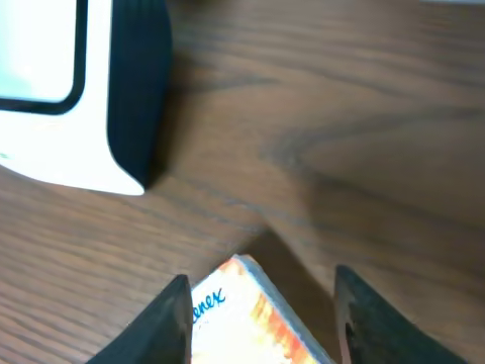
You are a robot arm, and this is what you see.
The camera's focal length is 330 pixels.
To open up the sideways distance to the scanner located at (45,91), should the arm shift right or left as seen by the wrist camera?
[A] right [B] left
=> A
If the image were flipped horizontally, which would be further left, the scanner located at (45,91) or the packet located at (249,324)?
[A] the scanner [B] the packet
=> B
